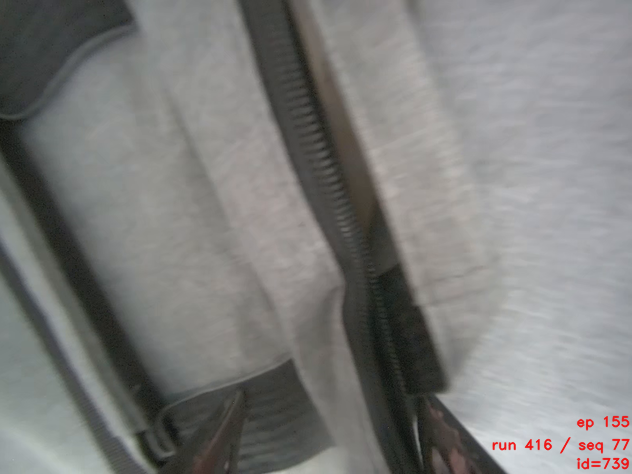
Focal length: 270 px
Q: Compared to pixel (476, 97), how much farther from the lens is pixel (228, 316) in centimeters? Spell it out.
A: Two centimetres.
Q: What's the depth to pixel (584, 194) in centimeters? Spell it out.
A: Eight centimetres.
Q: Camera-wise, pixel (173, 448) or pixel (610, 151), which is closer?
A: Pixel (610, 151).
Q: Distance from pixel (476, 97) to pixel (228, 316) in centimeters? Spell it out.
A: Eleven centimetres.
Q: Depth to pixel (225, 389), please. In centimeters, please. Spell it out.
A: Eleven centimetres.
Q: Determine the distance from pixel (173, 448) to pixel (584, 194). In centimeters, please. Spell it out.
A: Eighteen centimetres.
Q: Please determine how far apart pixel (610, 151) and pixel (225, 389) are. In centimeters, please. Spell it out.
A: Sixteen centimetres.
